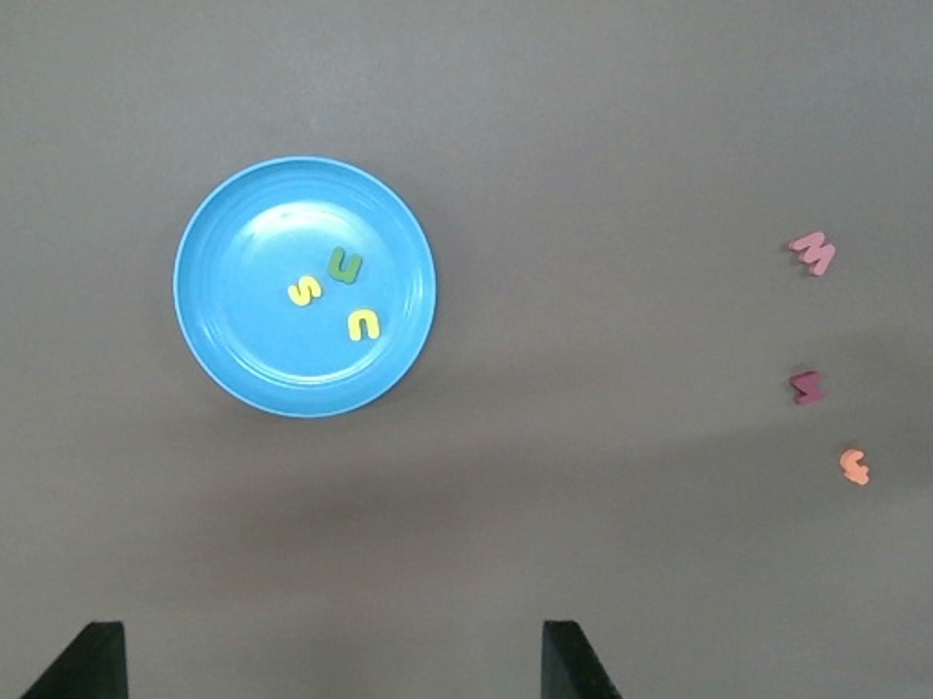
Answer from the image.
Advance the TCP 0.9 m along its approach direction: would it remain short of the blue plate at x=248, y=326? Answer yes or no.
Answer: no
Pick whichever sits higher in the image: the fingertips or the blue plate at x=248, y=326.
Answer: the blue plate at x=248, y=326
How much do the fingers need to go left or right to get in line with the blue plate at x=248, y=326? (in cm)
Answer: left by 9.4
